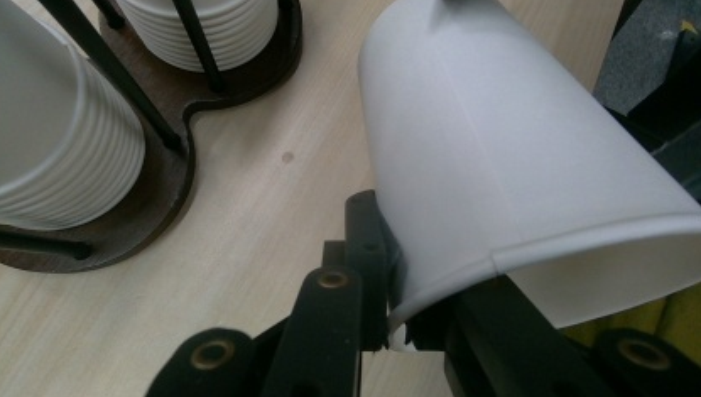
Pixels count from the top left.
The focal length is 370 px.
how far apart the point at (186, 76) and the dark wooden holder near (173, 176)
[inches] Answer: 2.2 in
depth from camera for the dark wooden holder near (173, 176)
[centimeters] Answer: 18.0 cm
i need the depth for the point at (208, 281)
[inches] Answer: 7.1 in
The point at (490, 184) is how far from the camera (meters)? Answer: 0.072 m
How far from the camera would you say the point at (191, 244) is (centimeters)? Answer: 18.4 cm
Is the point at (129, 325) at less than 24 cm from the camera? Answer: yes
